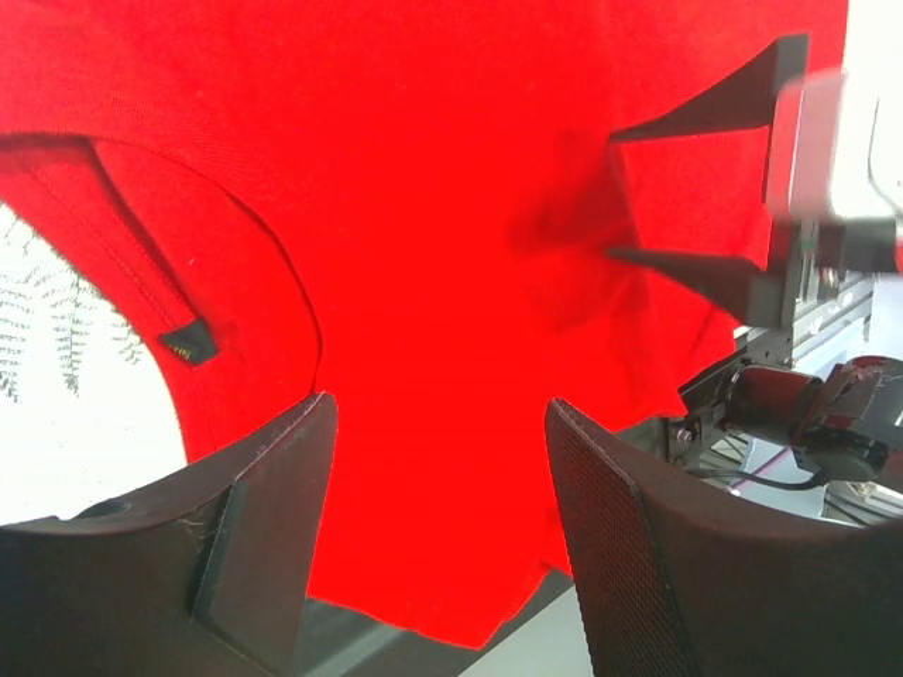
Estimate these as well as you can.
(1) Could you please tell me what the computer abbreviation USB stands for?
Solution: Universal Serial Bus
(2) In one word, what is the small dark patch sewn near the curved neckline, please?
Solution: Label
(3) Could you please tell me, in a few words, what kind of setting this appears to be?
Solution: A robotics workspace
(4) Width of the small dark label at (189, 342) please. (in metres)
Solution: Roughly 0.015 m.
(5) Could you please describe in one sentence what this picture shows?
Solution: A bright red piece of clothing with a small dark label is spread out beneath a dark two-fingered gripper, with another robotic gripper reaching in from the right.
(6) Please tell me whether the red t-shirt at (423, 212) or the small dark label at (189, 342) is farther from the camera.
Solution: The red t-shirt lies farther out.
